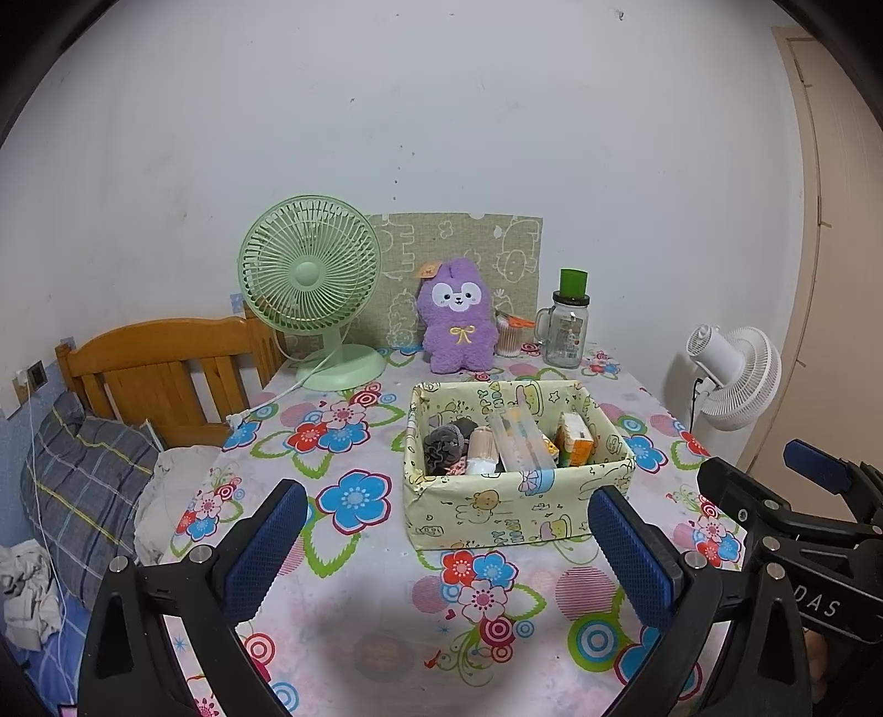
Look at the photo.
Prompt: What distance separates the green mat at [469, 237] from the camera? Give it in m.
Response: 0.638 m

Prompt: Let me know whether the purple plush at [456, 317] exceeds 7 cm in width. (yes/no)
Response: Yes

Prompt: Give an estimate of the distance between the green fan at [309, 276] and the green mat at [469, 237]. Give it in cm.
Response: 35.1 cm

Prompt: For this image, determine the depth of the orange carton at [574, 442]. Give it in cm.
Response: 31.1 cm

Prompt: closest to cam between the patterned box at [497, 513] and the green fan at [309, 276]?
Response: The patterned box

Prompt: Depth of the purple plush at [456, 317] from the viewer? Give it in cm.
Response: 59.3 cm

